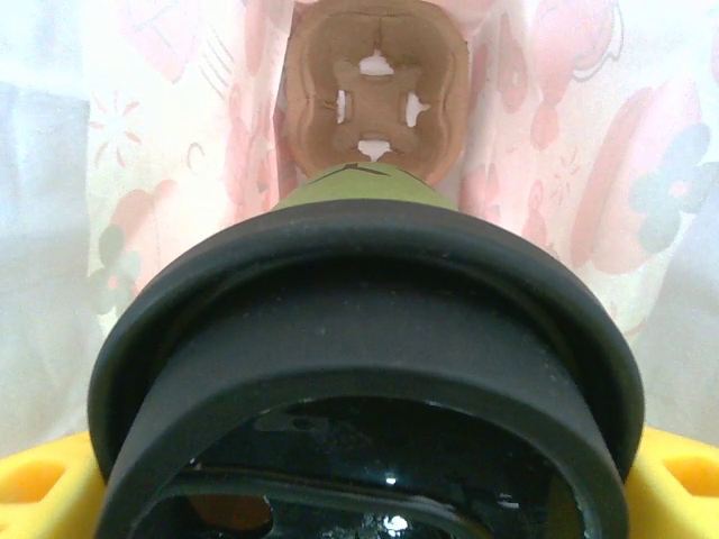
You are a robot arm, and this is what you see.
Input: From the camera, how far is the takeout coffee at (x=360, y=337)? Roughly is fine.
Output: Around 5 centimetres.
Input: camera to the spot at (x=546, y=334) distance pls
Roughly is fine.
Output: Around 6 centimetres.
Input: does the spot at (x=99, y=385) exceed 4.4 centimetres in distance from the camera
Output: Yes.
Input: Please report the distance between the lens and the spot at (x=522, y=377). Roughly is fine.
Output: Around 5 centimetres.
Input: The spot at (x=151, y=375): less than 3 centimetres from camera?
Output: No.
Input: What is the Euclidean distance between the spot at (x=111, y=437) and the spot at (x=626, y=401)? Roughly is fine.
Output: Around 8 centimetres.
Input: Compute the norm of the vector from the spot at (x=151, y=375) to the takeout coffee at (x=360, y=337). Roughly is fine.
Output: Around 4 centimetres.
